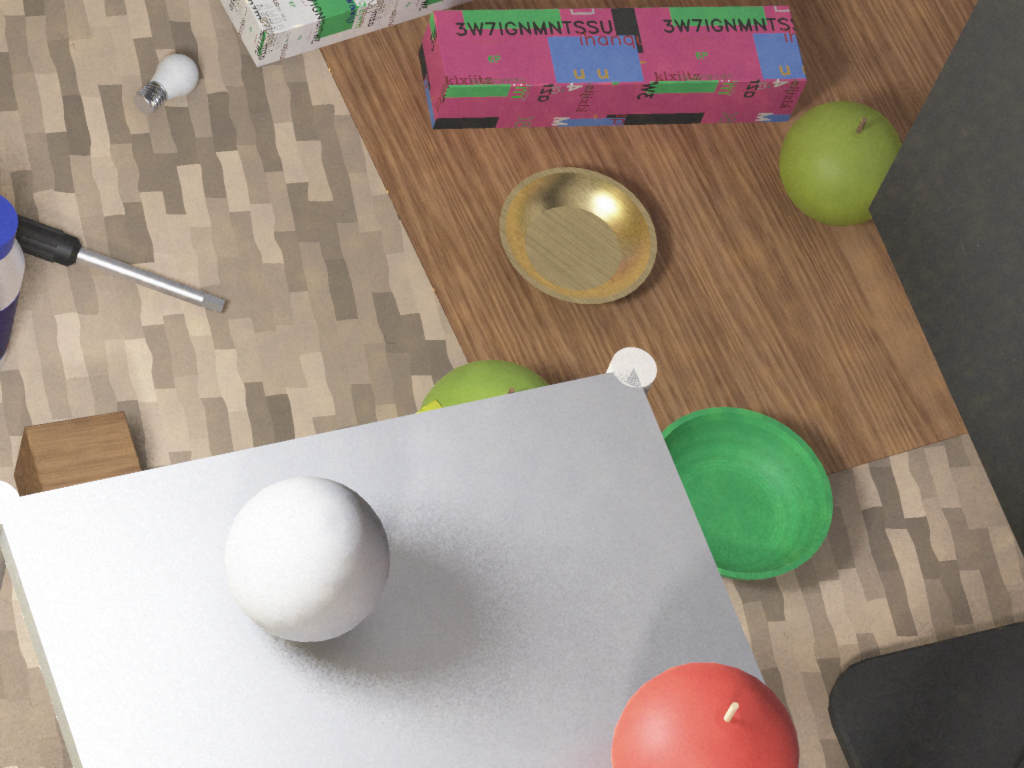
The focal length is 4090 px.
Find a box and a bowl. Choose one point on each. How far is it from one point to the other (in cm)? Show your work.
Box: pixel (610, 66), depth ≈ 196.6 cm
Bowl: pixel (578, 235), depth ≈ 195.3 cm
Gap in the image plane ≈ 8.3 cm
Depth gap = 196.6 − 195.3 = 1.3 cm
Total distance = √(gap in the image plane² + depth gap²) = √(8.3² + 1.3²) = 8.4 cm
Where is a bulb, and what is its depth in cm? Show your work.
Pixel: (168, 82)
Edges: (133, 98), (195, 65)
Size in pixels = √((195 − 133)² + (98 − 65)²) = 70 px
True size ≈ 3.4 cm
Distance from the camera = focal length × true size / size in pixels = 4090 × 3.4 / 70 = 198.7 cm
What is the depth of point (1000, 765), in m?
1.849
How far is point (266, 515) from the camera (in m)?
1.413
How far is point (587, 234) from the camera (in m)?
1.955
